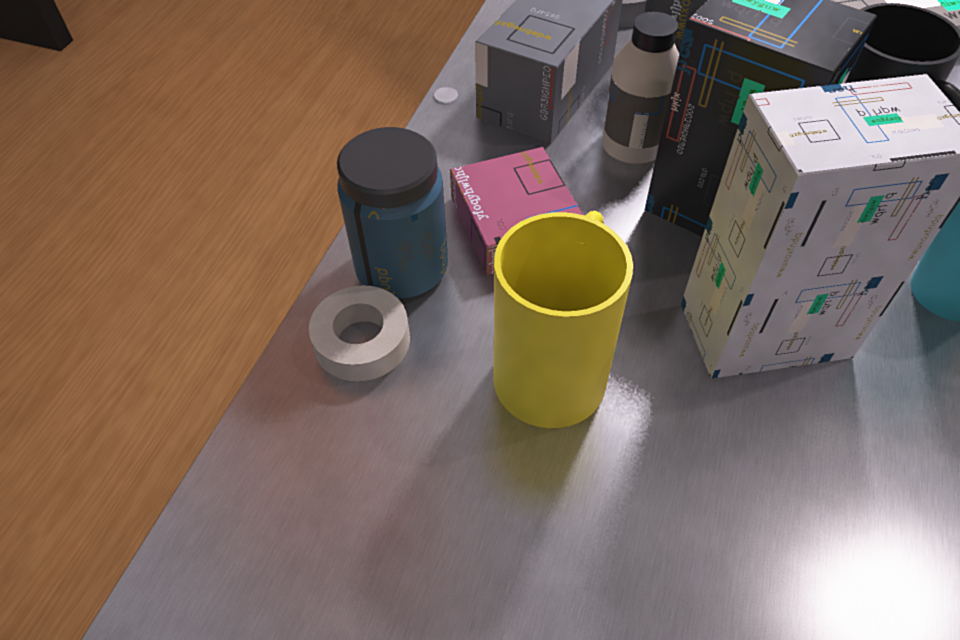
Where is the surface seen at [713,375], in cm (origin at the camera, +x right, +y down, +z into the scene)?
(14.4, 3.4, 46.7)

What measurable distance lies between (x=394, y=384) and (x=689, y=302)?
0.20m

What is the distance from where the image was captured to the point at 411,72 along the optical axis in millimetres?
1928

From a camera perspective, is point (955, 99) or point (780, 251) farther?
point (955, 99)

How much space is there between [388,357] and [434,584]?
0.14 m

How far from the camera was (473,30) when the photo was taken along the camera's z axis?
0.70 m

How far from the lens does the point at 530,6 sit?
0.60 metres

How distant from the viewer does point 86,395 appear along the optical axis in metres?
1.36

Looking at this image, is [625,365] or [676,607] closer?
[676,607]

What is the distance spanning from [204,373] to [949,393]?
3.981 ft

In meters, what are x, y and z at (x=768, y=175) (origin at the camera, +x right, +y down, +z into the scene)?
(0.139, -0.069, 0.364)

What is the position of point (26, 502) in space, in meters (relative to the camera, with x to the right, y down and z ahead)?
(-0.739, 0.298, 1.235)

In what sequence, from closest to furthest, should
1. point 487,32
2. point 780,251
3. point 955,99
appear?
point 780,251, point 955,99, point 487,32

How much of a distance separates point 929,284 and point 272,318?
118.8 centimetres

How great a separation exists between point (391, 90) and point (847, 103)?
5.370 ft

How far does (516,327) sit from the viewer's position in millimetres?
386

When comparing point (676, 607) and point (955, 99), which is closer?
point (676, 607)

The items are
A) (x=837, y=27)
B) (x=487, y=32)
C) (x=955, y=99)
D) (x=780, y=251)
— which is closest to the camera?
(x=780, y=251)

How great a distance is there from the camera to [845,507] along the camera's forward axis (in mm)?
419

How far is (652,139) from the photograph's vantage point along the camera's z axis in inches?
22.59

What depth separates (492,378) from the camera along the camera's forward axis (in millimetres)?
473

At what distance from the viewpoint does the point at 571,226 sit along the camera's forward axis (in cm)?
40.9

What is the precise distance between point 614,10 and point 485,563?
1.470 feet
